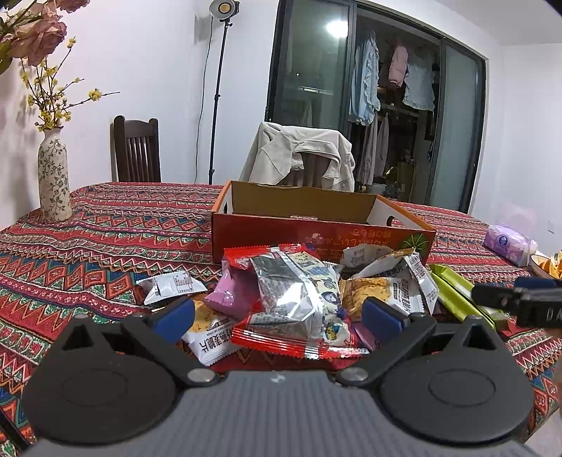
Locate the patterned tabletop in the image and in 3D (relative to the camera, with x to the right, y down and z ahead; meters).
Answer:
(105, 232), at (-0.298, -0.003, 0.382)

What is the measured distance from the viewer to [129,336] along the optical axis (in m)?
0.08

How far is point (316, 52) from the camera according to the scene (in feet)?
5.98

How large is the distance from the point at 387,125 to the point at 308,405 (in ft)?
11.91

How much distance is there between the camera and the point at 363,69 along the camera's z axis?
7.387 ft

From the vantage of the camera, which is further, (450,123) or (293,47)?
(450,123)

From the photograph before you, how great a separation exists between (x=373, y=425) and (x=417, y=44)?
3.39 meters

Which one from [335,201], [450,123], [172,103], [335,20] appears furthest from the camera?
[450,123]

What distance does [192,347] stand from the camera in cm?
18.0

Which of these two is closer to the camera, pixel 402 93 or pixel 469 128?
pixel 469 128

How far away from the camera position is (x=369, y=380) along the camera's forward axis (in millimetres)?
57

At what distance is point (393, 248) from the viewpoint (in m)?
0.35

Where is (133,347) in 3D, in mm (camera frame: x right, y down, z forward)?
(-50, 39, 75)

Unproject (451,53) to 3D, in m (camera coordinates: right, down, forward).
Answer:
(1.759, -1.844, 1.763)

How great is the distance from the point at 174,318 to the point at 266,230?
0.717 ft

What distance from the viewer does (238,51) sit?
160.3cm

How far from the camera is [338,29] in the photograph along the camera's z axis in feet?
5.67

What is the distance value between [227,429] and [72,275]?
328 millimetres
